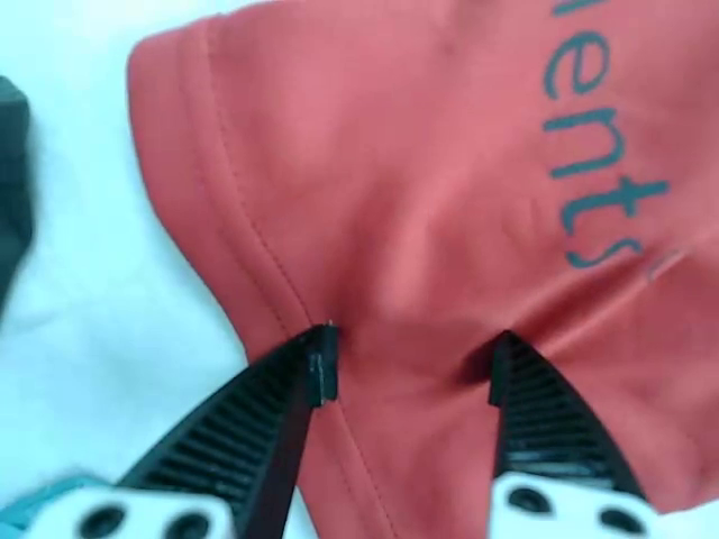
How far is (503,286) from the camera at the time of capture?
12.3 cm

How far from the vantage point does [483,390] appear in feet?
0.44

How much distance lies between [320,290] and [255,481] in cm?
5.0

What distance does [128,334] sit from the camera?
0.400ft

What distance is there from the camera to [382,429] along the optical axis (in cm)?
13.9

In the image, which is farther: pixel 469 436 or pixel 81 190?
pixel 469 436

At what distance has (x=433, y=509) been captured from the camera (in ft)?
0.47

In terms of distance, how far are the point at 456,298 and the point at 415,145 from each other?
0.123 feet

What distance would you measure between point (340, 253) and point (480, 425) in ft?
0.20

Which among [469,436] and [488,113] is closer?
[488,113]

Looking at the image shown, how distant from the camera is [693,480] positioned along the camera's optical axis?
138 millimetres

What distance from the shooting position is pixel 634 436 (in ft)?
0.45

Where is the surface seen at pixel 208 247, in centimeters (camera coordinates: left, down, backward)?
(3.5, -0.5, -11.6)

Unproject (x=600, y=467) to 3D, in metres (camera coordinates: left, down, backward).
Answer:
(-0.039, 0.032, -0.082)

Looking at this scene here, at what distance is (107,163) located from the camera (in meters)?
0.11

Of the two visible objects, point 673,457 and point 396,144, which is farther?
point 673,457

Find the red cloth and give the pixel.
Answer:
(426, 170)
